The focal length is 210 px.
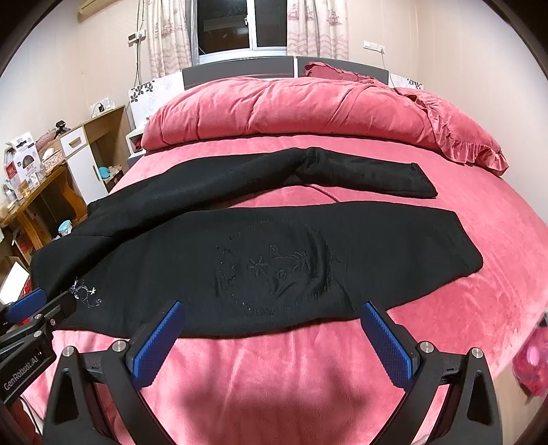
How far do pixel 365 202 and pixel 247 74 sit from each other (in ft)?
5.571

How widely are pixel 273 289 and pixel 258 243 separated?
0.071 metres

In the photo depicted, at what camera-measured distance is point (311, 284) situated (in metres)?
0.234

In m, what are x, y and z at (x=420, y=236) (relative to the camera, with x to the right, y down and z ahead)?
(0.233, -0.004, 0.272)

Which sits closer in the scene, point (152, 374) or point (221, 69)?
point (152, 374)

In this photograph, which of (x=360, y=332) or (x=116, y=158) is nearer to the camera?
(x=360, y=332)

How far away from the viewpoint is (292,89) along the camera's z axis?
0.575 m

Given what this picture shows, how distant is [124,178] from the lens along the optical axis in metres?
0.546

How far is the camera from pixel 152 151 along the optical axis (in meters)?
0.689

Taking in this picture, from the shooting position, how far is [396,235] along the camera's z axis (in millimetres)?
273

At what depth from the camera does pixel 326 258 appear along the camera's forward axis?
10.09 inches

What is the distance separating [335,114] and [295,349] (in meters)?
0.662

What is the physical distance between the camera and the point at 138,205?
29.3 cm

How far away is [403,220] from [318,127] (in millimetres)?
465

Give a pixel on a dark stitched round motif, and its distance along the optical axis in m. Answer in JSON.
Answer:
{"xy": [274, 267], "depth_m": 0.253}

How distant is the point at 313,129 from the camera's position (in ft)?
2.032

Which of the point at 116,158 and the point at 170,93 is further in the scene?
the point at 116,158

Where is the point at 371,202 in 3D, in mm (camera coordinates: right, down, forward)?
(164, -59, 317)
